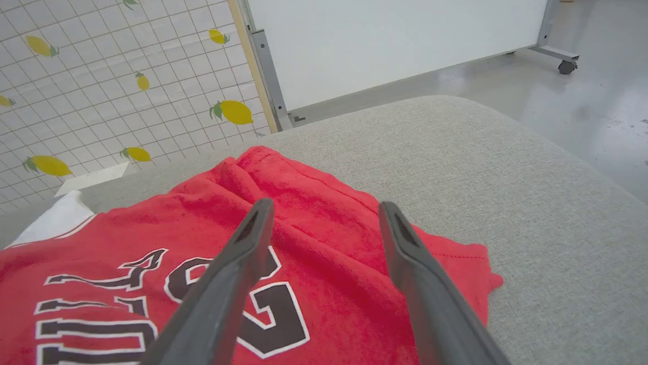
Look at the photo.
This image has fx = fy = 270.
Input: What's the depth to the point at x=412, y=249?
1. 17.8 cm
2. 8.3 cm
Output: 2
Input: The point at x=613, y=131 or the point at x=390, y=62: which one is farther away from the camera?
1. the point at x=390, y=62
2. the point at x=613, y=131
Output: 1
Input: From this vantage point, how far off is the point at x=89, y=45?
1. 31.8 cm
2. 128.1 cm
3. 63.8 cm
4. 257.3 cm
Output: 3
